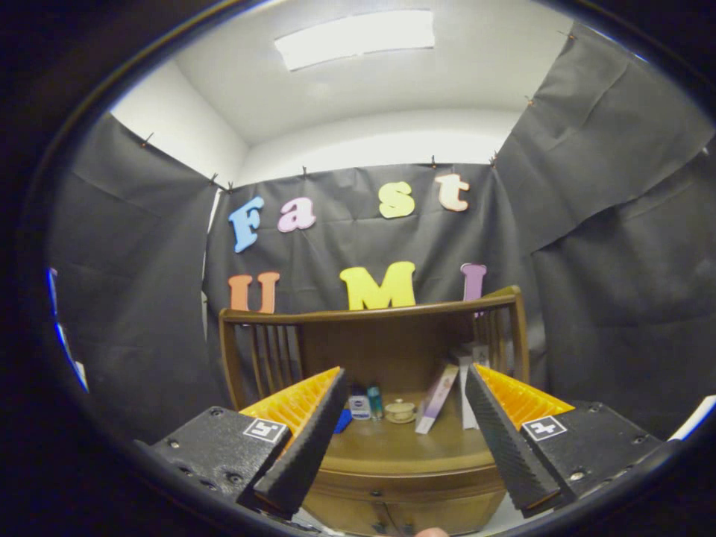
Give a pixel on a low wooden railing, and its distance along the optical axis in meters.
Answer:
[370, 313], 0.351 meters

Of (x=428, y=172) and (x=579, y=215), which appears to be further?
(x=428, y=172)

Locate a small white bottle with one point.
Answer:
[360,407]

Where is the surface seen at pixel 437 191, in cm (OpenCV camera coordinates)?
(42.3, -49.7, 121.8)

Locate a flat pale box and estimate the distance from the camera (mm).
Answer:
(436, 399), 451 mm

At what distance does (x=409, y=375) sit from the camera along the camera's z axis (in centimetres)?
61.4

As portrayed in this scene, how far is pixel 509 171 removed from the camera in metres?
1.05

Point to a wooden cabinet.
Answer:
(400, 492)

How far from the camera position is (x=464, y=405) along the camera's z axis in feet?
1.44

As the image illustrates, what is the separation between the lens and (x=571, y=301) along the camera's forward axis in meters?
0.62

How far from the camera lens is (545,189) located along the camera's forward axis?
73.9 cm

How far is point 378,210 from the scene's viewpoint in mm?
1255

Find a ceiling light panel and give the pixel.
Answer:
[354, 37]

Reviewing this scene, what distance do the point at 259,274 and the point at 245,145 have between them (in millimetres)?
2124

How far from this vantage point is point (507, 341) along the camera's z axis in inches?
15.55

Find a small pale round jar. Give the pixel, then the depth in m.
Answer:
(400, 410), 0.537 m

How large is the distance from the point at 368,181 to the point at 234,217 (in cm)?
87.4

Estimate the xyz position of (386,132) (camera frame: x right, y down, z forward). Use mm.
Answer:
(176, -1322, 1715)

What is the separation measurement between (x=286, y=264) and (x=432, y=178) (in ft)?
3.22

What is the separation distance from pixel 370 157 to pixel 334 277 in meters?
1.12

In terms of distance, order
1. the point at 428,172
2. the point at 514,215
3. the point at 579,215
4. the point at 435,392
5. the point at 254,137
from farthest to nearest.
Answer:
the point at 254,137
the point at 428,172
the point at 514,215
the point at 579,215
the point at 435,392

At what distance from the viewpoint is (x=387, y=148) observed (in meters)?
1.64

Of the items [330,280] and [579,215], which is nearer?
[579,215]
